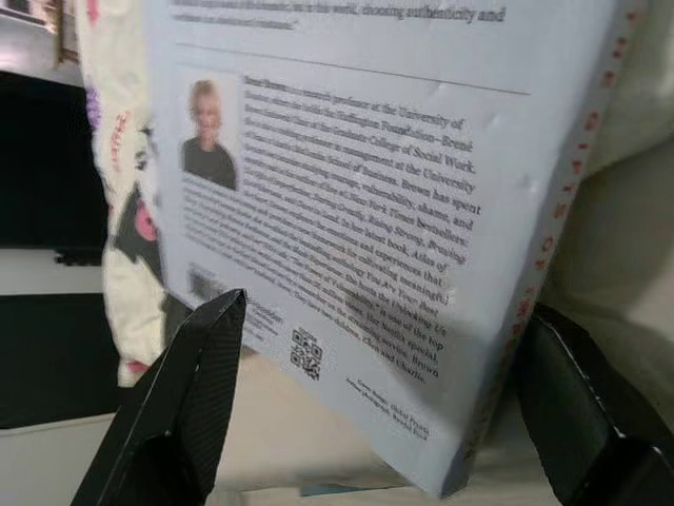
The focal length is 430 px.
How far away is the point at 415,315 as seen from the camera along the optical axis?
0.332 ft

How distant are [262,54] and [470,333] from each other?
0.09 metres

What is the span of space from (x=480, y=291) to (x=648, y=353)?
0.04 m

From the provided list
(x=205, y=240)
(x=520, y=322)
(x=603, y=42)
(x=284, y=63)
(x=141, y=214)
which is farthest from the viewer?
(x=141, y=214)

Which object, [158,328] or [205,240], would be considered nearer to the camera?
[205,240]

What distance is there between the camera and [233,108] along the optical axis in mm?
128

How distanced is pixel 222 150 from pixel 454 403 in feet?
0.33

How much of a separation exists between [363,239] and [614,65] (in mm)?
60

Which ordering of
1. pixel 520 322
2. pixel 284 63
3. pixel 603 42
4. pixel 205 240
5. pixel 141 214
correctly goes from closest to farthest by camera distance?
pixel 603 42, pixel 520 322, pixel 284 63, pixel 205 240, pixel 141 214

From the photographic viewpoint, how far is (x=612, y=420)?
0.217 feet

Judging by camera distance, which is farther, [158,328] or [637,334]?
[158,328]

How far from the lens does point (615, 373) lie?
7.4cm

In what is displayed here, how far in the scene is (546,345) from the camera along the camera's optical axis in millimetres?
82

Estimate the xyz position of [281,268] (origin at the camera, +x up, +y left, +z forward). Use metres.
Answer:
(-0.005, 0.018, 0.136)

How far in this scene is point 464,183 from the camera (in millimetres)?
85

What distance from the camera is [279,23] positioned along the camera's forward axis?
0.371 feet

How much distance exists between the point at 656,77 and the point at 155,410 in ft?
0.32

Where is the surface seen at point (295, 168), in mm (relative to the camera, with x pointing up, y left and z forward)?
(23, 12, 119)

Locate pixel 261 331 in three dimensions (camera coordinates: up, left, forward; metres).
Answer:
(-0.028, 0.027, 0.154)

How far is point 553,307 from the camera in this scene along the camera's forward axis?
100mm

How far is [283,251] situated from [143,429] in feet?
0.24

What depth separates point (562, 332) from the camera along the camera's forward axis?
8.1 cm

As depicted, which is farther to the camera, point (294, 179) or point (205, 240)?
point (205, 240)
